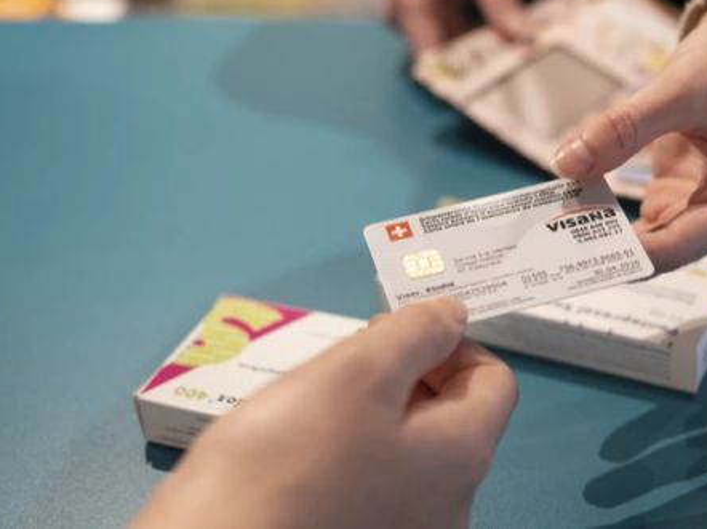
Estimate the actual length of the health insurance card near (509, 250).
Answer:
82 mm
What's the camera depth reading for the health insurance card near (509, 250)?
Answer:
630 mm
